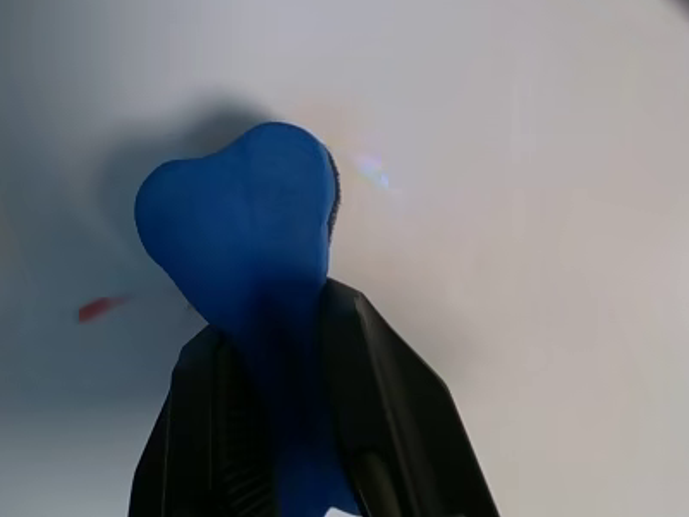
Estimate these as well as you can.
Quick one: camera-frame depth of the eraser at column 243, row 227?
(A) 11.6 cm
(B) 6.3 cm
(A) 11.6 cm

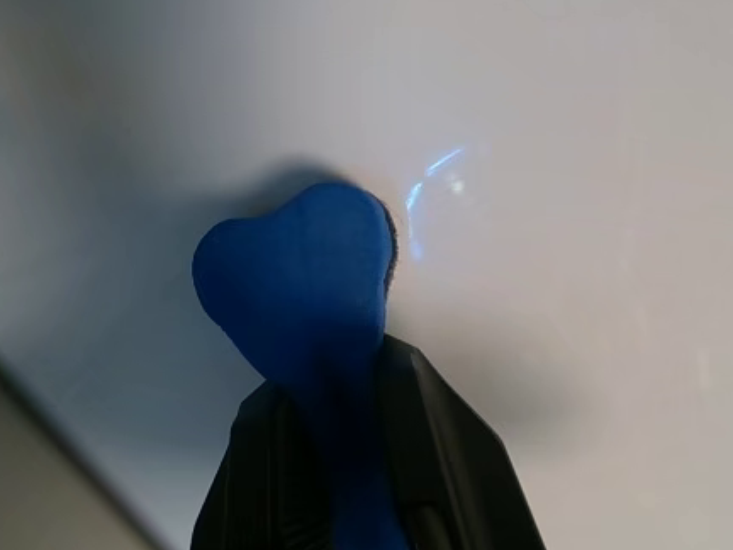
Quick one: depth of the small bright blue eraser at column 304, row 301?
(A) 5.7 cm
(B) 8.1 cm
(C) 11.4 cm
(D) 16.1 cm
(C) 11.4 cm

